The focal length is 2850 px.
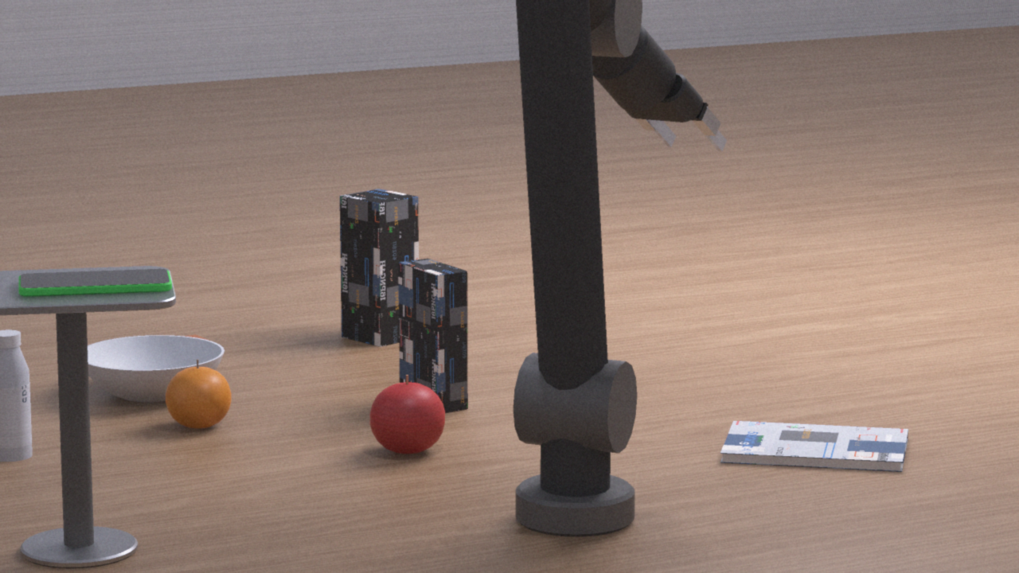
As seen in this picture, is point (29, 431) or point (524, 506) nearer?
point (524, 506)

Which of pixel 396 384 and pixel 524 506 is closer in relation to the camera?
pixel 524 506

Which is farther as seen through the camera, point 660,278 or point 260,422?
point 660,278

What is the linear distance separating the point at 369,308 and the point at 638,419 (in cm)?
48.6

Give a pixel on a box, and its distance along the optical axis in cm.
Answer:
[374, 261], 357.7 cm

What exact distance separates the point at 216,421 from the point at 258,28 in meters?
2.710

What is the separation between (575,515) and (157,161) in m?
2.223

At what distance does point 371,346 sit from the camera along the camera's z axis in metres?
3.598

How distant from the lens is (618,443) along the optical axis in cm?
283.6

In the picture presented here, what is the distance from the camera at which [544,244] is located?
2.764 metres

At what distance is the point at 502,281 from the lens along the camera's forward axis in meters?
3.969

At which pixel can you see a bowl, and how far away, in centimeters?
[147, 364], 342.8 centimeters

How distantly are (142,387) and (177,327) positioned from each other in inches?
16.21

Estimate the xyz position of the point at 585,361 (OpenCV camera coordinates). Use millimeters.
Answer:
(75, 74, 2803)

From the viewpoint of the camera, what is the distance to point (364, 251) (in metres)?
3.588

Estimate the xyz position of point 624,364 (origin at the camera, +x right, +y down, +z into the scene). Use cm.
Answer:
(11.4, 7.8, 283.3)

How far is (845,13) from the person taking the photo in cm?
644.5

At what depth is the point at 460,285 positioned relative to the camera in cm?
326.2

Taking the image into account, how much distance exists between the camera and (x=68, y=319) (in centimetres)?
271.8
